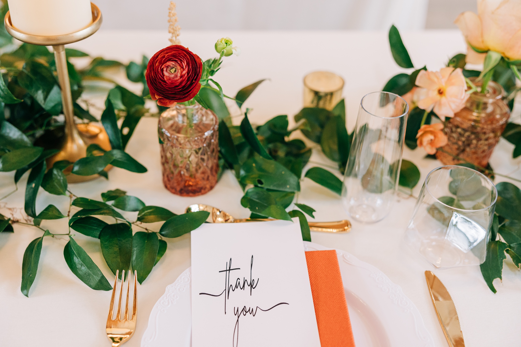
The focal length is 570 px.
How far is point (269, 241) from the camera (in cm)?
57.4
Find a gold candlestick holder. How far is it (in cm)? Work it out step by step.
Position in the image: (72, 130)
Edges: (56, 35), (86, 179)
Size in pixels = √((86 - 56)² + (179 - 35)²) = 147 px
True size ≈ 16.5 cm
Depth = focal length × true size / size in pixels = 570 × 16.5 / 147 = 64.0 cm
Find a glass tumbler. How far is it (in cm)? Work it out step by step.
Position in the image: (375, 157)
Edges: (362, 221), (386, 92)
Size in pixels = √((386 - 362)² + (221 - 92)²) = 131 px
True size ≈ 13.5 cm
Depth = focal length × true size / size in pixels = 570 × 13.5 / 131 = 58.7 cm
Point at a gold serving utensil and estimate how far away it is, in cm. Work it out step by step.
Position in the image: (229, 219)
Edges: (186, 209), (350, 228)
Size in pixels = √((350 - 186)² + (228 - 209)²) = 165 px
True size ≈ 17.8 cm
Depth = focal length × true size / size in pixels = 570 × 17.8 / 165 = 61.5 cm
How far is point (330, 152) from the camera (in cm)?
68.1
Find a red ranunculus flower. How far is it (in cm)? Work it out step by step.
Position in the image: (173, 75)
Edges: (160, 105), (186, 48)
Size in pixels = √((186 - 160)² + (105 - 48)²) = 63 px
True size ≈ 5.9 cm
Depth = focal length × true size / size in pixels = 570 × 5.9 / 63 = 53.4 cm
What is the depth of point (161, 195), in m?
0.65
